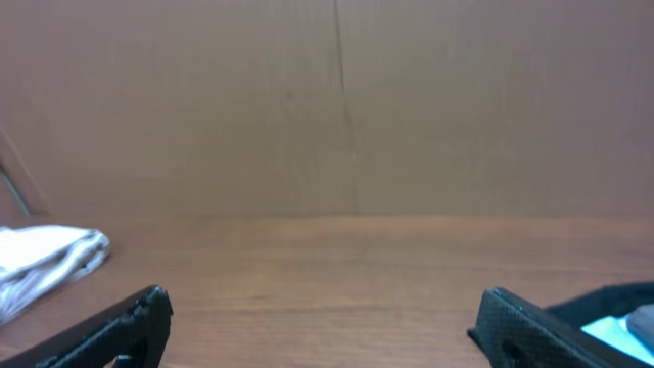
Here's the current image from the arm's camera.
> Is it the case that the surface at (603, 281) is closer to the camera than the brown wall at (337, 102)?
yes
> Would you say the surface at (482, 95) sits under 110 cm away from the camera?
yes
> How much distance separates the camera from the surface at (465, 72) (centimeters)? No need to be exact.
52
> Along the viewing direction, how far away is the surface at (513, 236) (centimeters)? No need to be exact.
53
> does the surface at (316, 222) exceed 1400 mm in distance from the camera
no
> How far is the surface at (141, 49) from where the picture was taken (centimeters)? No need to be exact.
63
